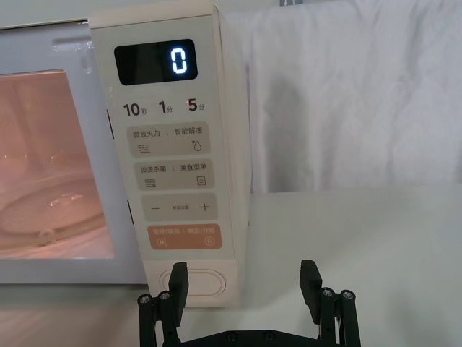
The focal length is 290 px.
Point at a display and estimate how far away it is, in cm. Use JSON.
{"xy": [156, 61], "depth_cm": 18.1}
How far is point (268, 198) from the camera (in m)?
0.476
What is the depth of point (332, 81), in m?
0.498
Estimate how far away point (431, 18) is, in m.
0.456
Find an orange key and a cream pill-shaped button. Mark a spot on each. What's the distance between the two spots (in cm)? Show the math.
Orange key: pixel (184, 236), depth ≈ 22.7 cm
Cream pill-shaped button: pixel (198, 280), depth ≈ 24.3 cm
Offset in the image plane ≈ 4.2 cm
Depth offset = 24.3 - 22.7 = 1.6 cm
Distance = √(offset in the image plane² + depth offset²) = √(4.2² + 1.6²) = 4.5 cm
